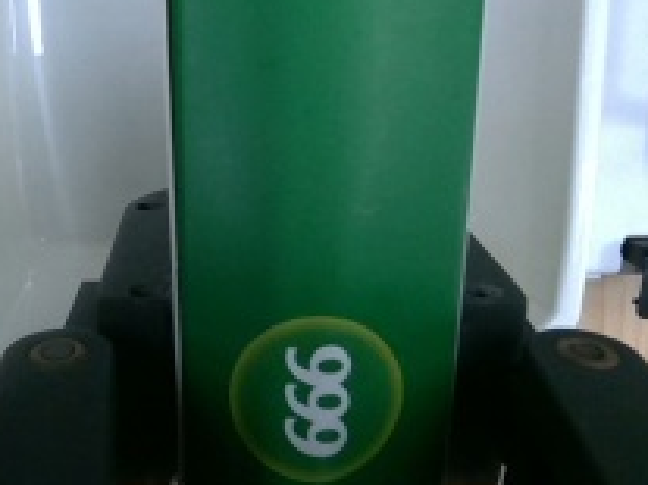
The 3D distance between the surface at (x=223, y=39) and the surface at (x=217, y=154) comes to 1.1 cm.
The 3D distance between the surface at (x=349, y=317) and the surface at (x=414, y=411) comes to 1.4 cm.
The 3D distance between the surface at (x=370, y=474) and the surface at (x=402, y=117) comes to 3.9 cm.
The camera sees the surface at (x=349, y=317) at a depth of 7.1 cm.
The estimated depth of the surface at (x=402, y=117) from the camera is 6.5 cm.
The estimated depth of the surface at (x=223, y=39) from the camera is 6.1 cm.
